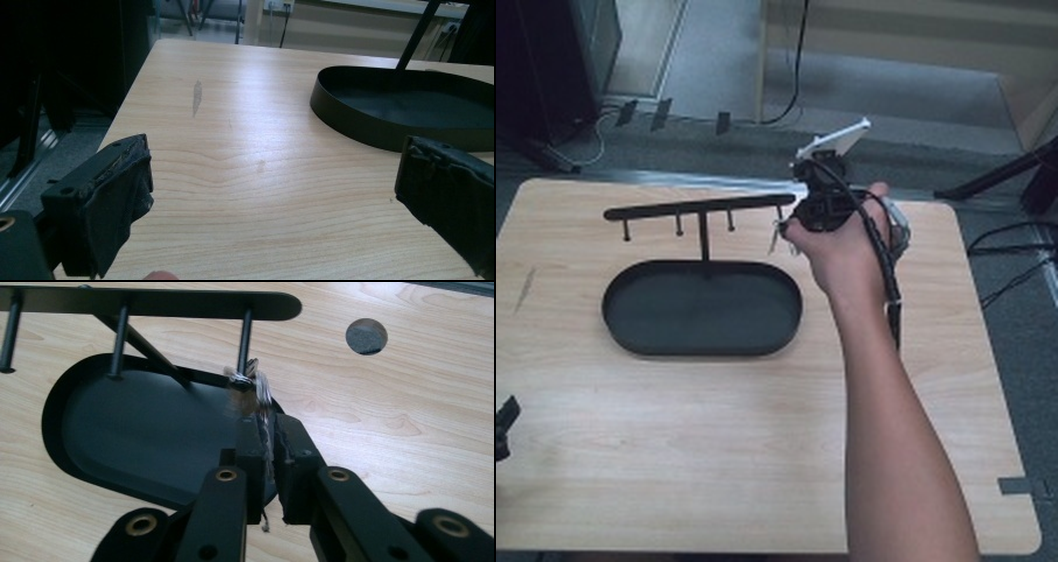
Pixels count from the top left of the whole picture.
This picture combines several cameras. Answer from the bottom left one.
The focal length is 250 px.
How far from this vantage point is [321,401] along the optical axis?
0.987 feet

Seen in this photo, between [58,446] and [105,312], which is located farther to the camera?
[58,446]

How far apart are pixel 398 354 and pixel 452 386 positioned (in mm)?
68

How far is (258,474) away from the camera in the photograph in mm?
79

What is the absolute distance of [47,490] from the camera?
313 mm

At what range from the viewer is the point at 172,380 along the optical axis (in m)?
0.322

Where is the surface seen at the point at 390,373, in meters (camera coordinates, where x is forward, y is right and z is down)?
(0.299, 0.171, -0.057)

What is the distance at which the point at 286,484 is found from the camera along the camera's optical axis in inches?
3.15

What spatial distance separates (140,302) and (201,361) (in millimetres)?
183

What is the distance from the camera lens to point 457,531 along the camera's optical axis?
0.054 meters

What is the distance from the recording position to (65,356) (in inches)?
13.74

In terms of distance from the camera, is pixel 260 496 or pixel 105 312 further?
pixel 105 312

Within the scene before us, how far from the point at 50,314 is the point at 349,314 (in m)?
0.419

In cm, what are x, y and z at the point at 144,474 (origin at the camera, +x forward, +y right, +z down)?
(30.2, -12.1, 6.4)

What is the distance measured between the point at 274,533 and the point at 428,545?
24.4 centimetres

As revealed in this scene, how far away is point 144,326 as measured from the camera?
1.124 feet

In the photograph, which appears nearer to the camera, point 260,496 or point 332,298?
point 260,496

